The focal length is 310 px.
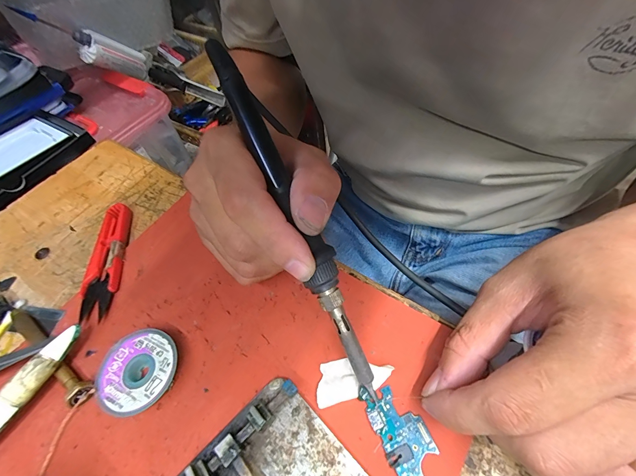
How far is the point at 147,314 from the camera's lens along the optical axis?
0.204 meters

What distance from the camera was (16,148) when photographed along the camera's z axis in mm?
345

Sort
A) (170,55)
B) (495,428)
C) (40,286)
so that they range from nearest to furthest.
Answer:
(495,428)
(40,286)
(170,55)

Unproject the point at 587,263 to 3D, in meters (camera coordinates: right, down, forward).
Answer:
(0.115, 0.011, 0.131)

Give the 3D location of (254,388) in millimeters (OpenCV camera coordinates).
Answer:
(-36, 85, 173)

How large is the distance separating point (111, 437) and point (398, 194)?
30.4 cm

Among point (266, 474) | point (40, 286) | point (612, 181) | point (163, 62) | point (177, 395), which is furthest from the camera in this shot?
point (163, 62)

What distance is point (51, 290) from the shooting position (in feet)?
0.741

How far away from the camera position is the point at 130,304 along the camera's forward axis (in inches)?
8.18

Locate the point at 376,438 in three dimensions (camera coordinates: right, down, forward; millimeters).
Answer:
(30, 102, 155)

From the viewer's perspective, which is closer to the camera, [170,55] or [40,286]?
[40,286]

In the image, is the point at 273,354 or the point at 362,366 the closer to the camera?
the point at 362,366

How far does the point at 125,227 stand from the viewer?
9.67 inches

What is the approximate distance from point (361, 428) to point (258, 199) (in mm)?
128

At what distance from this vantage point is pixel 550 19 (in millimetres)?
168

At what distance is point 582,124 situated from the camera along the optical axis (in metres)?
0.214

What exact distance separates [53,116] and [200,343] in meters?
0.389

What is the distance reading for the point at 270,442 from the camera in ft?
0.510

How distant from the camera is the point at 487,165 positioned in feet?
0.883

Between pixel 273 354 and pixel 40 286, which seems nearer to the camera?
pixel 273 354

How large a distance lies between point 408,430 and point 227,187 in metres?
0.149

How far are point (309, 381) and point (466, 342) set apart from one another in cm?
8.6

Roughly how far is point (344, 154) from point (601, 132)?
0.215 meters
